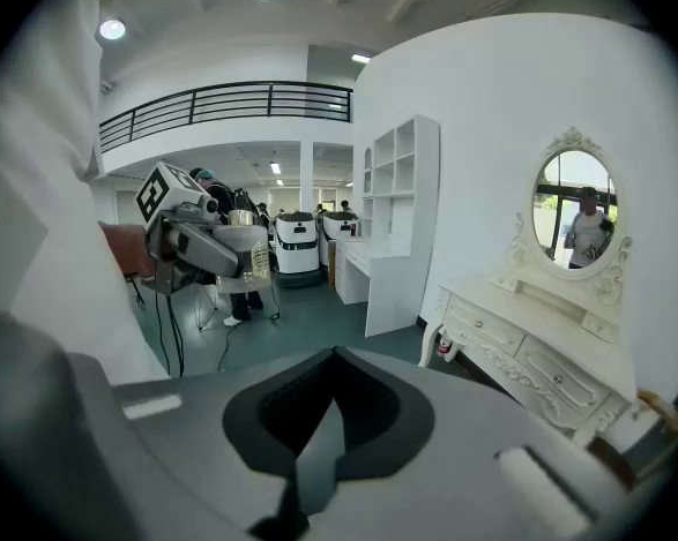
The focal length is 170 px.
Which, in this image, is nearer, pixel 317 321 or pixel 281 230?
pixel 317 321

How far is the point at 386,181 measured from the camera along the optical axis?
183.9 centimetres

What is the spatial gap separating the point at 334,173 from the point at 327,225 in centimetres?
207.8

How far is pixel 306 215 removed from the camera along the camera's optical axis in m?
2.59

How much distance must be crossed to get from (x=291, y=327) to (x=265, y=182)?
144.95 inches

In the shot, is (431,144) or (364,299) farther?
(364,299)

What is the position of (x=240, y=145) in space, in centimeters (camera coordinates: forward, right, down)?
(264.5, -187.0, -239.2)

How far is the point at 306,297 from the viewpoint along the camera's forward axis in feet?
7.65

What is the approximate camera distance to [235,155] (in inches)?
118.64

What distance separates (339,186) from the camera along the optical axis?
392.0 centimetres

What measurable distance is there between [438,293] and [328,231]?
1747 millimetres

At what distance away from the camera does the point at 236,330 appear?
5.343ft

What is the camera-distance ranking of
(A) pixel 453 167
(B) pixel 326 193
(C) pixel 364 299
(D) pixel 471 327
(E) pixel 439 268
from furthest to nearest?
(B) pixel 326 193
(C) pixel 364 299
(E) pixel 439 268
(A) pixel 453 167
(D) pixel 471 327

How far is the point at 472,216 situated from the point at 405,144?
3.035 feet

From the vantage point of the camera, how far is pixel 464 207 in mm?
1116

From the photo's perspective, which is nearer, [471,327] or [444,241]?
[471,327]

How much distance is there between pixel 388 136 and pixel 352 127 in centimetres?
195.2

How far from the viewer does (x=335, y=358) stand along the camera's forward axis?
0.10m

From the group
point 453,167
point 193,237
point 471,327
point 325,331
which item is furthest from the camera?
point 325,331

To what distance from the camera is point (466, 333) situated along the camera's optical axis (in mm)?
733

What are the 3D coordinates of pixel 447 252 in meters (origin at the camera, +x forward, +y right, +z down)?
(1.337, 0.915, -0.154)

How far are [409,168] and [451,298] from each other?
4.188ft

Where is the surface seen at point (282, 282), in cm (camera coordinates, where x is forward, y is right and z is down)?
(252.1, -84.2, 17.3)
